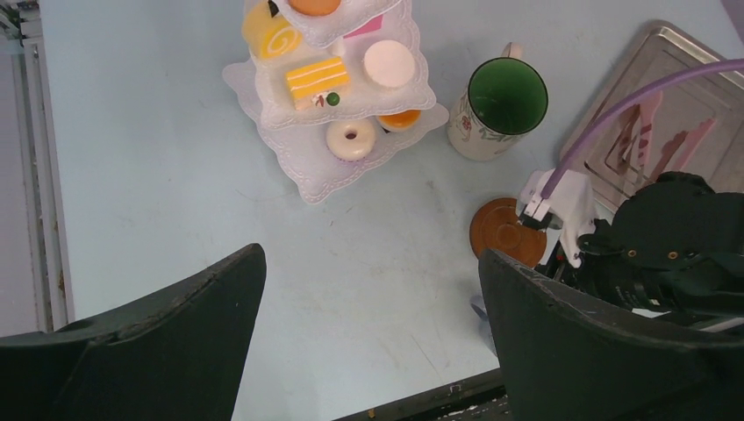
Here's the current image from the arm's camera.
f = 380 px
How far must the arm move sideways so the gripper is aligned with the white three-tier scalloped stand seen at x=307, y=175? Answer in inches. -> 3.5 in left.
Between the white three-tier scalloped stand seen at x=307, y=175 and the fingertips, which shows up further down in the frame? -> The fingertips.
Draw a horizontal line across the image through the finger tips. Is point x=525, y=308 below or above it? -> Below.
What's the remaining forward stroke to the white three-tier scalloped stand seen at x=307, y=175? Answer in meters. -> 0.290 m.
